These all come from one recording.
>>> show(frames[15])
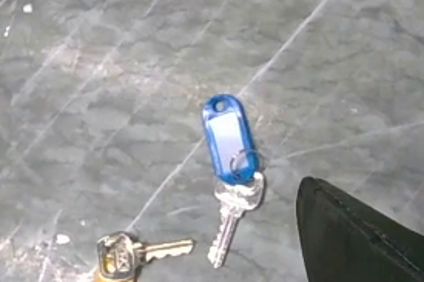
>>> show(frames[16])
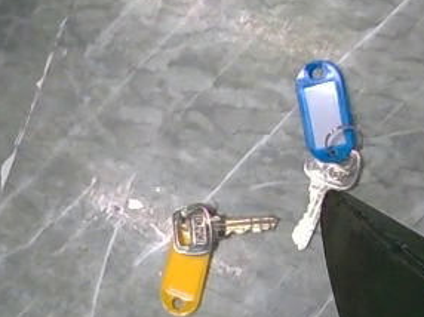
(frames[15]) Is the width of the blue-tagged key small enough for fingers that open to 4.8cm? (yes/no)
yes
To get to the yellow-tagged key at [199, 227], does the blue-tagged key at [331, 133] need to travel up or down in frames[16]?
down
